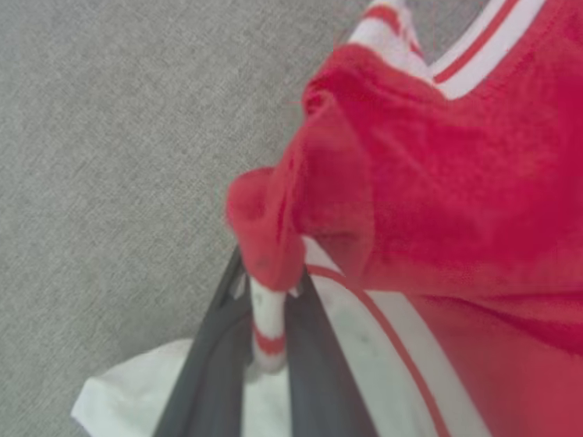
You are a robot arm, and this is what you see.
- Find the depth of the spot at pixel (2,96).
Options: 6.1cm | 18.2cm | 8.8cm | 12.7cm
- 18.2cm
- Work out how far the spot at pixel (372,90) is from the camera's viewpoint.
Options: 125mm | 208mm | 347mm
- 125mm
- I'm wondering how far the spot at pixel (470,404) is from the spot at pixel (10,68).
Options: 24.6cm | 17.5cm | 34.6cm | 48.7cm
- 24.6cm
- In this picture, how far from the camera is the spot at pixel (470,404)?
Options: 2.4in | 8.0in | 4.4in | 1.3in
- 4.4in
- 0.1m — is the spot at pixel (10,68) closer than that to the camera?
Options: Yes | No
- No
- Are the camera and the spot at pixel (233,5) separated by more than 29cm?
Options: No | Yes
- No
